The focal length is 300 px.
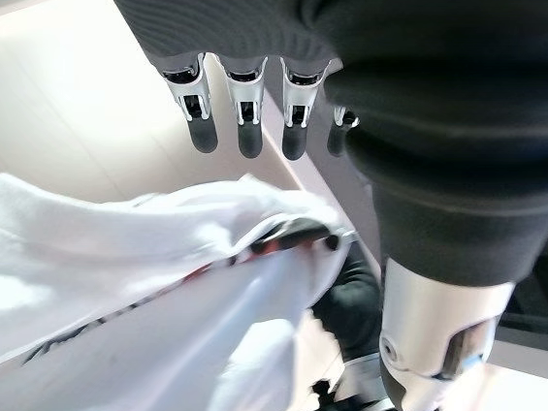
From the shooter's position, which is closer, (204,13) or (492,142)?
(492,142)

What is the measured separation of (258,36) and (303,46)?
0.011 m

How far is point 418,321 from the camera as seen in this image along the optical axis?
0.080 m

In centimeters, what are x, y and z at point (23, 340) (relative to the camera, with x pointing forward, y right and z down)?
(16.7, -14.4, 7.8)

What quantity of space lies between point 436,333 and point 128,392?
154mm

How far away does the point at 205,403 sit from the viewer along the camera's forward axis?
160 millimetres

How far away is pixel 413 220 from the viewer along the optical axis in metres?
0.064

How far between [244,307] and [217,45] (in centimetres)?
16.3

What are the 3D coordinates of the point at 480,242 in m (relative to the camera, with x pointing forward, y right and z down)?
(0.057, 0.039, 0.007)

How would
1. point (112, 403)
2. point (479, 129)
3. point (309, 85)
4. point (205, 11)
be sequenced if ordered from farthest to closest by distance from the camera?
1. point (309, 85)
2. point (112, 403)
3. point (205, 11)
4. point (479, 129)

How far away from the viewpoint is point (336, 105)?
6.5cm

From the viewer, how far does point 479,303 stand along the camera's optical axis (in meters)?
0.068

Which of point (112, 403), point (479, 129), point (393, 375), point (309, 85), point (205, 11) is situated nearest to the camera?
point (479, 129)

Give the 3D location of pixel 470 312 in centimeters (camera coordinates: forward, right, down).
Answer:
(7.2, 4.7, 2.6)

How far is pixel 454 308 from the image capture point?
71 mm

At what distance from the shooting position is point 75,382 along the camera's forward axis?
0.152m

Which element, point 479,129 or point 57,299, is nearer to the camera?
point 479,129

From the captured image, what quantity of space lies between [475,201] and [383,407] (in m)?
0.227

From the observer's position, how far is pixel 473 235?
0.185ft

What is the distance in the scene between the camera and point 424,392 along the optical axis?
0.339ft

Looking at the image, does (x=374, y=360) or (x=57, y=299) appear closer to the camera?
(x=57, y=299)

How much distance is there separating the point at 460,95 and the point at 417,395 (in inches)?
4.21
